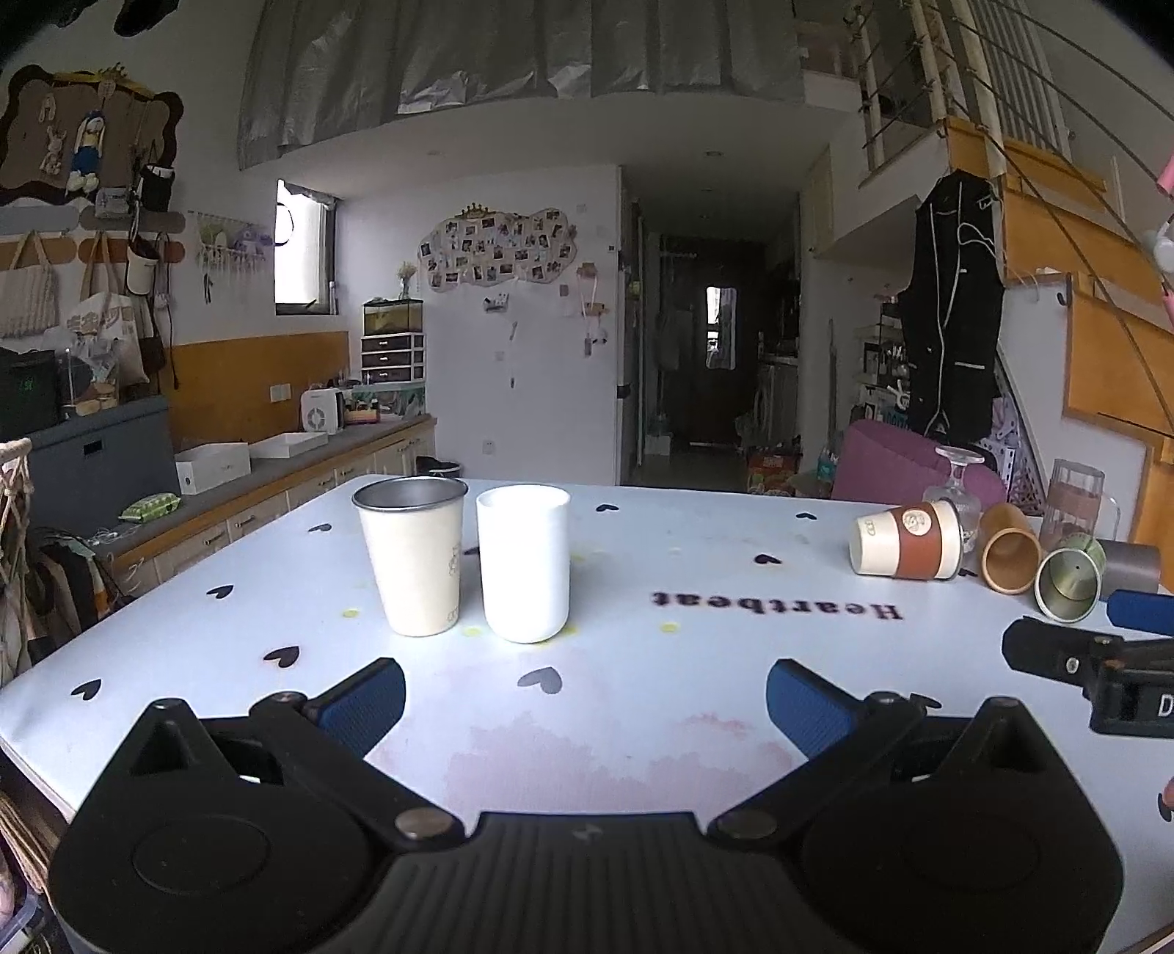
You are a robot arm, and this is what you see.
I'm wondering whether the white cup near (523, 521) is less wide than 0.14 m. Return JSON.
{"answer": true}
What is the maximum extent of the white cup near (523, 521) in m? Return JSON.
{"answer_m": 0.108}
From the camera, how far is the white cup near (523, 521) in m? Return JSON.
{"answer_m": 0.335}
